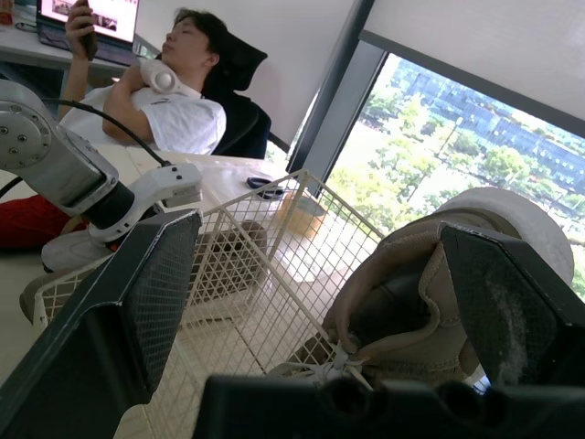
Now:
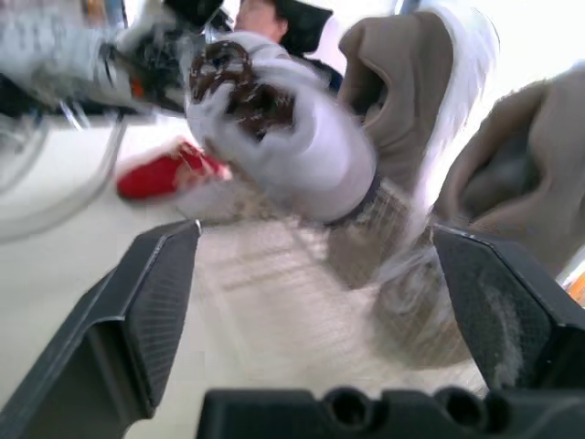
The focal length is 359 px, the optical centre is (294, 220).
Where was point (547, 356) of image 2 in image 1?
on the gripper
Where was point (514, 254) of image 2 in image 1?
on the gripper
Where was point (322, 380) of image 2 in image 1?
out of view
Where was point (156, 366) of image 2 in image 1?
on the gripper
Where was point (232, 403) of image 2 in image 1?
on the gripper
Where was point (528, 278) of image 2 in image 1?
on the gripper
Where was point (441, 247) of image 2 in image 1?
on the gripper
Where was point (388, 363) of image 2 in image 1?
out of view
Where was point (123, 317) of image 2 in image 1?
on the gripper
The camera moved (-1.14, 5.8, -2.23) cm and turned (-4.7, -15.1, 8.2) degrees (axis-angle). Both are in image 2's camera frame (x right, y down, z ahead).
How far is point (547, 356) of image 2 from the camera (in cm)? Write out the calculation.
Same point in image 1: it moves with the camera, so can't triangulate
Depth ≈ 6.1 cm
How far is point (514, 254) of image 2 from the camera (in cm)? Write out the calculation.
Same point in image 1: it moves with the camera, so can't triangulate
Depth ≈ 7.3 cm
